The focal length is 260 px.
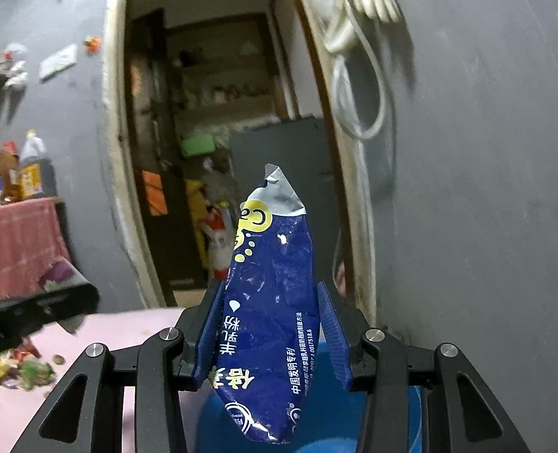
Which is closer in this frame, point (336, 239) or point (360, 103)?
point (360, 103)

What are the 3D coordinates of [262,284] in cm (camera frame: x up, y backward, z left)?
(-2.6, -11.4, 0.7)

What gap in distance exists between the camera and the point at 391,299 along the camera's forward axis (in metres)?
0.86

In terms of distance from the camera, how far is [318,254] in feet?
3.90

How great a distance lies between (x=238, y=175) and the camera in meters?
1.05

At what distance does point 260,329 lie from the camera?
95mm

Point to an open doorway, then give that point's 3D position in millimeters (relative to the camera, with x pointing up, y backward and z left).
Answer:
(204,128), at (757, -1829, 576)

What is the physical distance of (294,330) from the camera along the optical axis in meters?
0.10

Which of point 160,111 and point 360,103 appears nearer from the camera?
point 360,103

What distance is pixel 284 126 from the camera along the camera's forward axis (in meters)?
1.06

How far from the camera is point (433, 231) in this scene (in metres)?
0.61

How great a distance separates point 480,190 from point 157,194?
5.094 feet

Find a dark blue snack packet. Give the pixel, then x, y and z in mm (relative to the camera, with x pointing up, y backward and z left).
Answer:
[271,308], at (-34, -104, 3)

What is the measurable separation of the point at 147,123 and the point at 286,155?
94.9 cm

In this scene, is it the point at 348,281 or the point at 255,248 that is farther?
the point at 348,281

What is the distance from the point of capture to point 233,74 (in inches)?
70.25

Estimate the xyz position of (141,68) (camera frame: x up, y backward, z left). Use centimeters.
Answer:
(102.9, -126.8, 89.1)

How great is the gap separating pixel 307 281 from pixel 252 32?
7.569 feet

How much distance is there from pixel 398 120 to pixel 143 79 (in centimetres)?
151.9
